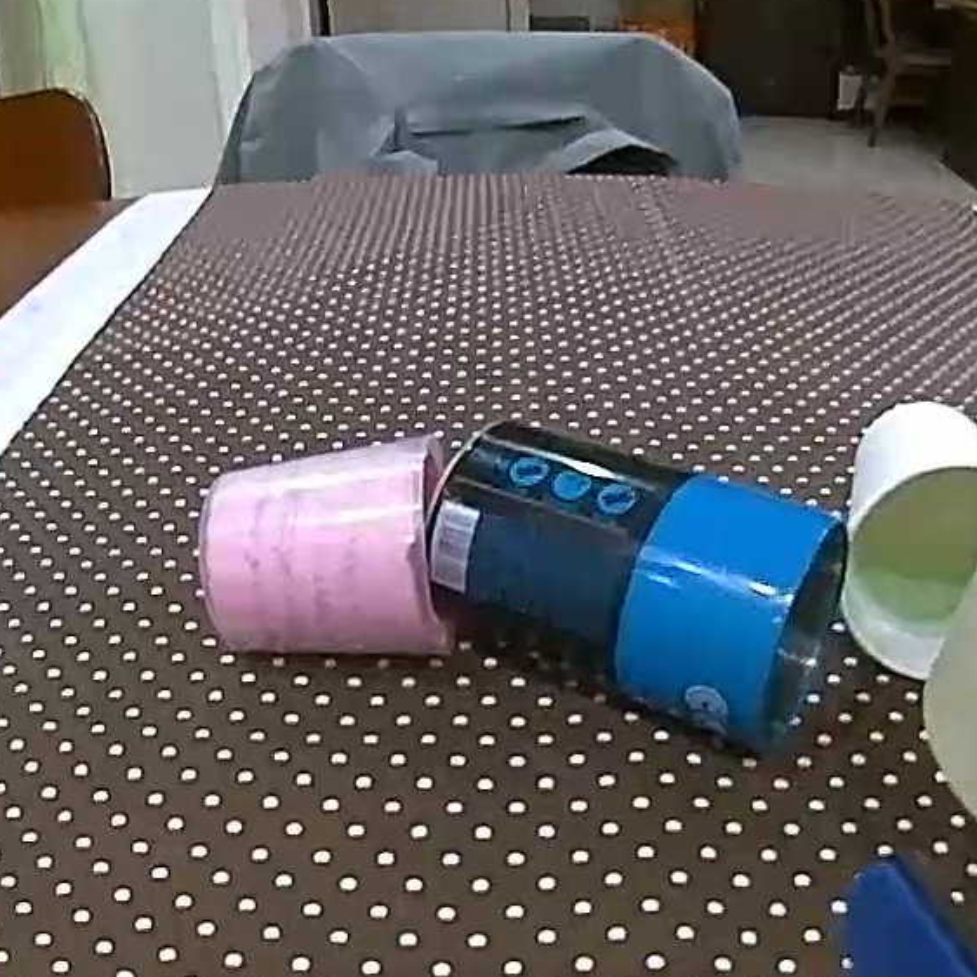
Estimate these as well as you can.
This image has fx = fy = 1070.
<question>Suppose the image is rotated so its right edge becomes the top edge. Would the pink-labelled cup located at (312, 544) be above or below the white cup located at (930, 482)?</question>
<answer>Below.</answer>
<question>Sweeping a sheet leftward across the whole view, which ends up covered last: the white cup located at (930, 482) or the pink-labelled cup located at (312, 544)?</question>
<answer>The pink-labelled cup.</answer>
